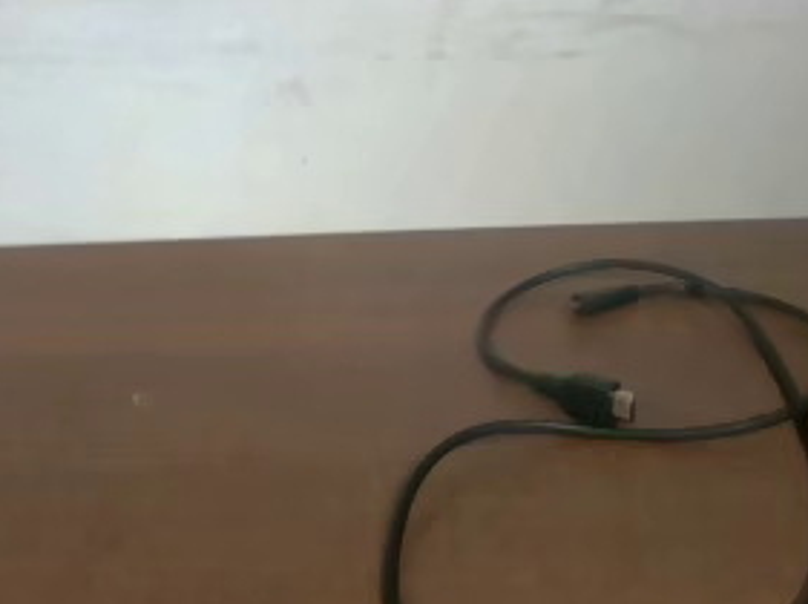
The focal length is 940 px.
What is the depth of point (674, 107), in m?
0.586
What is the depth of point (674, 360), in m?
0.474
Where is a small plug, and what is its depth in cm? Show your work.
Location: (590, 395)
Endpoints: (553, 401), (634, 401)
Span in pixels = 634 - 553 = 81 px
Actual span ≈ 3.9 cm
Depth = focal length · actual span / span in pixels = 940 · 3.9 / 81 = 45.3 cm
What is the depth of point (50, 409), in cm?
45.7
